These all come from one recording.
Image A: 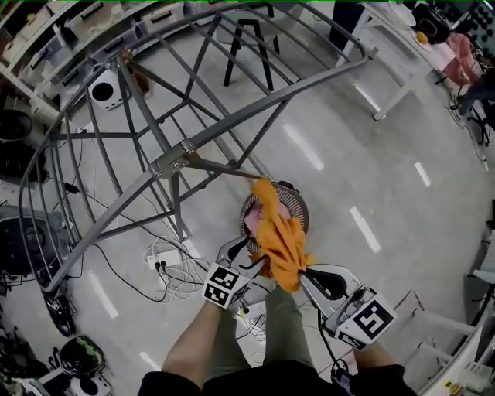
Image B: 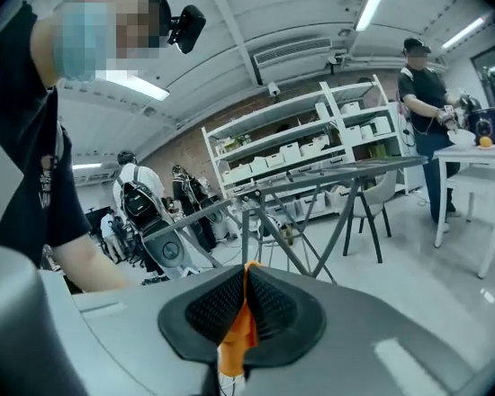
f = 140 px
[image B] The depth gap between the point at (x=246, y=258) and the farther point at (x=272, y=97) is 70.5 in.
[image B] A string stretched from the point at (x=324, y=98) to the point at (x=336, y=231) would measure 91.4 in.
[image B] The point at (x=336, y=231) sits 14.5 in from the camera.
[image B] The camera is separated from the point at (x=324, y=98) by 66.6 in.
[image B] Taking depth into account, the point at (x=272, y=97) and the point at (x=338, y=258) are 109.0 in apart.
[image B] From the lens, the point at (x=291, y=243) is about 64.6 in away.
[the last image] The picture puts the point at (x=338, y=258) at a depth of 42.5 in.
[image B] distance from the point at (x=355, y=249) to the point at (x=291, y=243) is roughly 29.6 in
